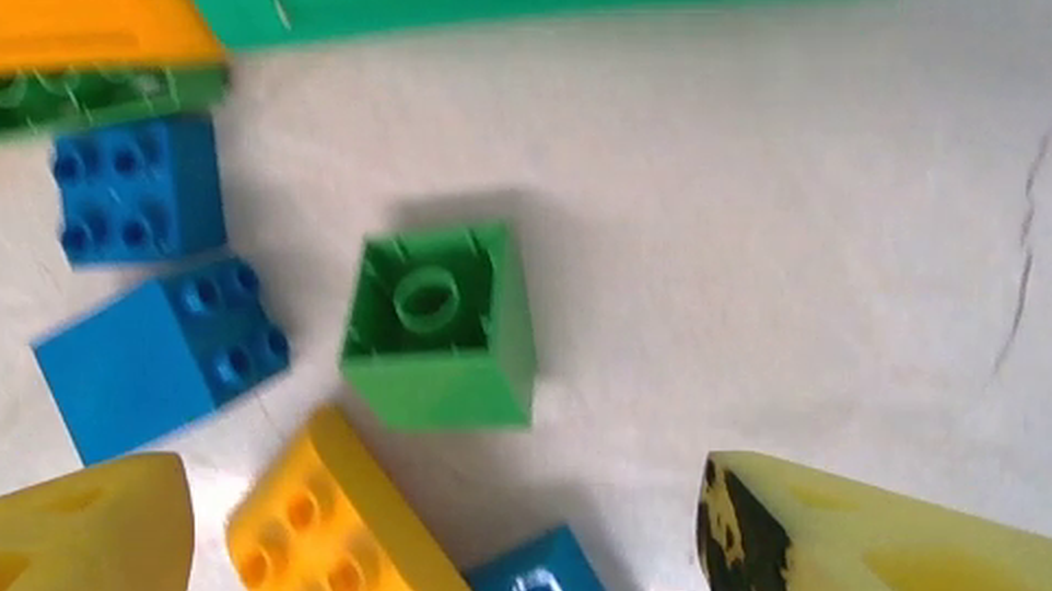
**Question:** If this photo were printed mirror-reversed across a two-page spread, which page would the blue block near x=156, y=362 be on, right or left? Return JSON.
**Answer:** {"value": "right"}

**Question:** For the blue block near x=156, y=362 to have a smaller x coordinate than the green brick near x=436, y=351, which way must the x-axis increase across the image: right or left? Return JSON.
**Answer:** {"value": "right"}

